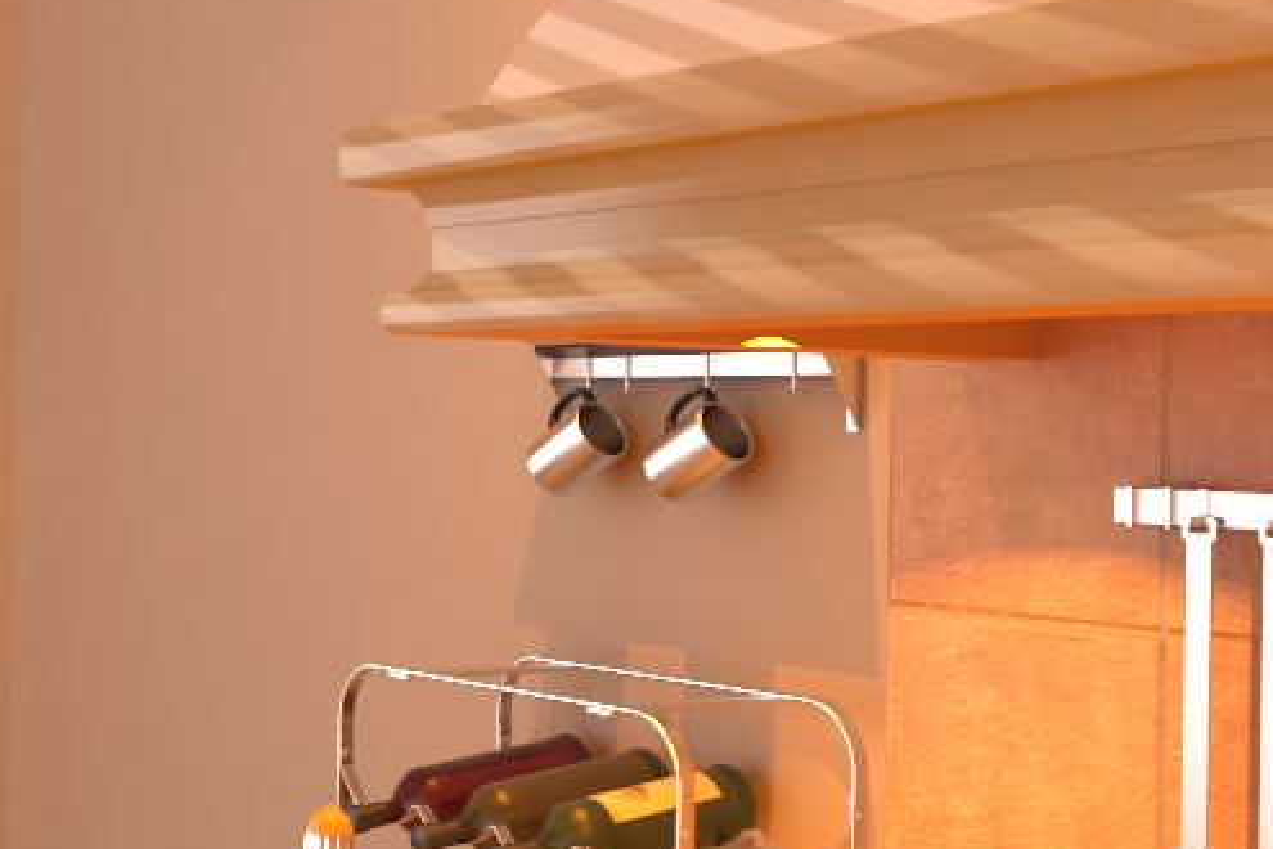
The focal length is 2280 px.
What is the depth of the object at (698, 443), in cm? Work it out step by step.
Endpoints: (654, 487), (731, 411)
Real size ≈ 10.1 cm
Size in pixels = √((731 − 654)² + (487 − 411)²) = 108 px
Distance from the camera = focal length × real size / size in pixels = 2280 × 10.1 / 108 = 213.2 cm
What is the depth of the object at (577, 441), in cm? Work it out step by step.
Endpoints: (536, 481), (608, 410)
Real size ≈ 10.1 cm
Size in pixels = √((608 − 536)² + (481 − 410)²) = 101 px
Distance from the camera = focal length × real size / size in pixels = 2280 × 10.1 / 101 = 228.0 cm
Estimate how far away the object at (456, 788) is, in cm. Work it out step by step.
Endpoints: (351, 813), (588, 756)
Real size ≈ 24.0 cm
Size in pixels = √((588 − 351)² + (813 − 756)²) = 244 px
Distance from the camera = focal length × real size / size in pixels = 2280 × 24.0 / 244 = 224.3 cm
